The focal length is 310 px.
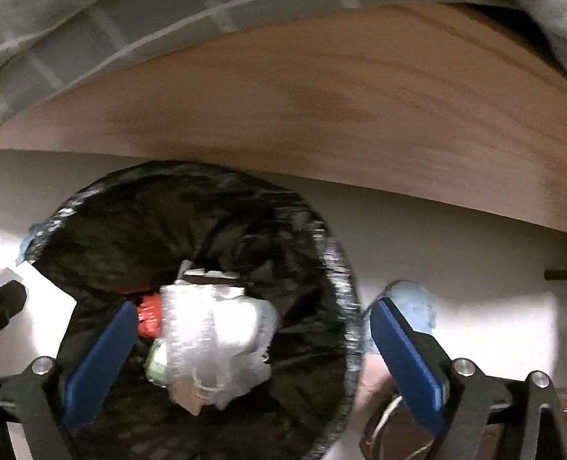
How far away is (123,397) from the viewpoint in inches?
10.34

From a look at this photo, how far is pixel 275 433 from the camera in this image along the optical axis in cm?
22.2

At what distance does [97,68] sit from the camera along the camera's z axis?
0.113 metres

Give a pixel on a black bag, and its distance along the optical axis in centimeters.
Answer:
[330, 274], 21.0 centimeters

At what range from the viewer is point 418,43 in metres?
0.100

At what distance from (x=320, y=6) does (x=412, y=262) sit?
1.483 ft

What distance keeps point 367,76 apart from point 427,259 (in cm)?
42.5

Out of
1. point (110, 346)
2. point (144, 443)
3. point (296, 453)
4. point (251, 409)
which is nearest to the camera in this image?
point (110, 346)

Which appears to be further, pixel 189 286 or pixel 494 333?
pixel 494 333

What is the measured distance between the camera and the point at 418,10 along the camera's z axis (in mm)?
85

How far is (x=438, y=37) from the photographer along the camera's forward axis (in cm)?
9.5

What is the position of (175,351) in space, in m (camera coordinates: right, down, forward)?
(-0.106, 0.123, 0.277)

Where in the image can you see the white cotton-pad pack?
[220,344]

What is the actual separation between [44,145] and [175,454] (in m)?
0.299

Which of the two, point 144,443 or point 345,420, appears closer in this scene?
point 345,420

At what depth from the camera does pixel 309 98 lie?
0.147 m

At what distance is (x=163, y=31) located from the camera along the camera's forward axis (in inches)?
3.95

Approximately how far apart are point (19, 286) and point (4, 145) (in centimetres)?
18.8

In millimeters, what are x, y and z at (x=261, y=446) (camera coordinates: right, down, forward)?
(-14, 182, 211)
